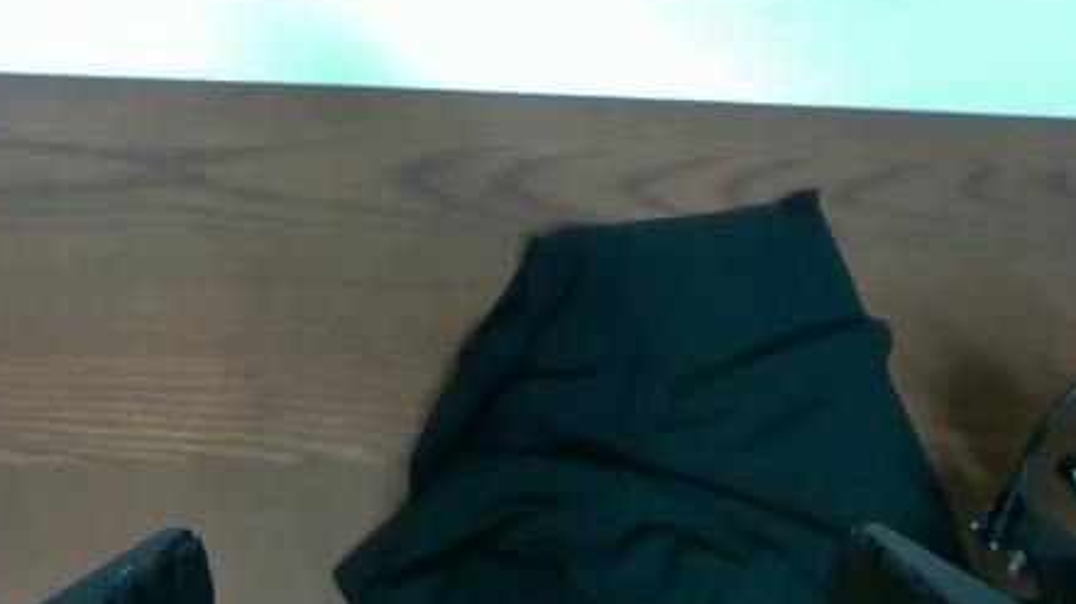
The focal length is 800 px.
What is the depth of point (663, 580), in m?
0.545
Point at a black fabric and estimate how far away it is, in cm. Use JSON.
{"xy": [668, 441], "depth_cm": 58.9}
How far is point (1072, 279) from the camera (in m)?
0.714
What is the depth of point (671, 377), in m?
0.614
